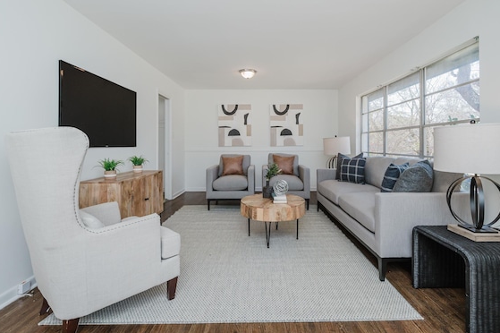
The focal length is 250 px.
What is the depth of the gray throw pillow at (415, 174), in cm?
218.2
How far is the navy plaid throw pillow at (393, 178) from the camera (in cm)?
251.4
